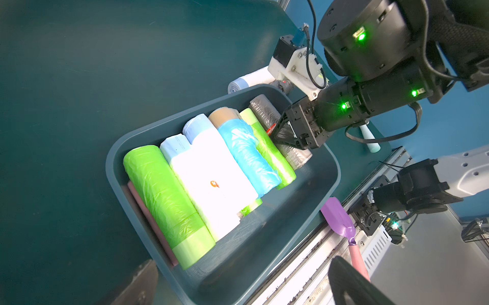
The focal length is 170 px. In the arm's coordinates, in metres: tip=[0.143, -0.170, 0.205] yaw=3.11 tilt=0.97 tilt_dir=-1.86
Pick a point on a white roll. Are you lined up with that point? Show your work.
White roll: pixel (184, 157)
Where the gripper would land if lowered straight down: (196, 257)
Gap right in the image ≈ -0.039 m
Gap up in the image ≈ 0.112 m
Image right, in the arm's axes = (cos(yaw), sin(yaw)) = (cos(3.11), sin(3.11)) = (-1.000, 0.032)
Image up, in the arm's axes = (-sin(yaw), cos(yaw)) = (-0.032, -1.000)
Move = gap right * image right + gap up * image up = -0.039 * (-1.000, 0.032) + 0.112 * (-0.032, -1.000) = (0.035, -0.113) m
Target = tip + move = (0.143, -0.170) + (0.035, -0.113) = (0.178, -0.283) m
Length of the move = sqrt(0.035^2 + (-0.113)^2) = 0.118 m
Lined up (within 0.02 m)? 0.118 >= 0.02, so no
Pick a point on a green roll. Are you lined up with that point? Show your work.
Green roll: pixel (151, 176)
Where the gripper would land if lowered straight down: (196, 257)
Gap right in the image ≈ -0.071 m
Gap up in the image ≈ 0.081 m
Image right, in the arm's axes = (cos(yaw), sin(yaw)) = (cos(3.11), sin(3.11)) = (-1.000, 0.032)
Image up, in the arm's axes = (-sin(yaw), cos(yaw)) = (-0.032, -1.000)
Move = gap right * image right + gap up * image up = -0.071 * (-1.000, 0.032) + 0.081 * (-0.032, -1.000) = (0.068, -0.083) m
Target = tip + move = (0.143, -0.170) + (0.068, -0.083) = (0.211, -0.253) m
Length of the move = sqrt(0.068^2 + (-0.083)^2) = 0.107 m
Lined up (within 0.02 m)? 0.107 >= 0.02, so no
